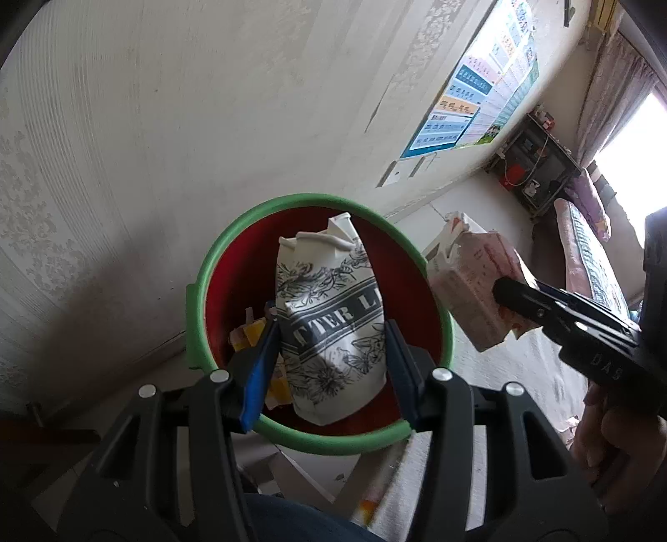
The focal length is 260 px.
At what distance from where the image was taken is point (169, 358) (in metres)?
0.53

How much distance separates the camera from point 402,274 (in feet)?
0.95

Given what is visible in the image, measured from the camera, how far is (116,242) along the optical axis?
21.0 centimetres

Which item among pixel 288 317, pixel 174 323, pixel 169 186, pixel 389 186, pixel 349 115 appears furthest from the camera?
pixel 389 186

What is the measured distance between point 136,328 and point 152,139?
341 mm

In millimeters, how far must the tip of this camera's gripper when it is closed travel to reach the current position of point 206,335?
104

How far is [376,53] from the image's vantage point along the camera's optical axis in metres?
0.24

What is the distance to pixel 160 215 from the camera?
0.786ft

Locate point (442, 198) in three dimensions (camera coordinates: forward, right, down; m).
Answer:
(1.330, 0.634, -0.366)

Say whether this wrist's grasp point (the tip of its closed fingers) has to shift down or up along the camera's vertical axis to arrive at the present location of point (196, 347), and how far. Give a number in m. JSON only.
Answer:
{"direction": "down", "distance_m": 0.027}

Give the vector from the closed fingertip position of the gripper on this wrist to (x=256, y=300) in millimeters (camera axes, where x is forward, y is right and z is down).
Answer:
(208, -102, 17)

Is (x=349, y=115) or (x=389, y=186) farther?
(x=389, y=186)

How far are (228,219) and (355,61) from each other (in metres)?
0.27

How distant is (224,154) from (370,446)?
302 millimetres

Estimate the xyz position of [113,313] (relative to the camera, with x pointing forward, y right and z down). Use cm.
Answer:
(27.5, -32.6, 7.6)

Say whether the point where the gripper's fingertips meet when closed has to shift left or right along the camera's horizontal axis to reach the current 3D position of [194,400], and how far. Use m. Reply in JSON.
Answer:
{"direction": "left", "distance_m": 0.040}

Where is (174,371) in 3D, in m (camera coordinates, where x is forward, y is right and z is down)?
(0.517, -0.393, 0.273)

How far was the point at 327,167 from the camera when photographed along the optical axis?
1.339 feet

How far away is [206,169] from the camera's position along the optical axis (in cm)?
24.4

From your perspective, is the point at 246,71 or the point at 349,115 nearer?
the point at 246,71

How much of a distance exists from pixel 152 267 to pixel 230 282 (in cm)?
13.6

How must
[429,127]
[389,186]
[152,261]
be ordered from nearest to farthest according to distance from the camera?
[152,261]
[429,127]
[389,186]

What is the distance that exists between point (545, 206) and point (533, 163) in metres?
0.41

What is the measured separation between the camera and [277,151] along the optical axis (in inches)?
11.85

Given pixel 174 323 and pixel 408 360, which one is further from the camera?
pixel 174 323

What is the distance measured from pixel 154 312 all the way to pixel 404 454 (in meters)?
0.42

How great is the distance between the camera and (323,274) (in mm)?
106
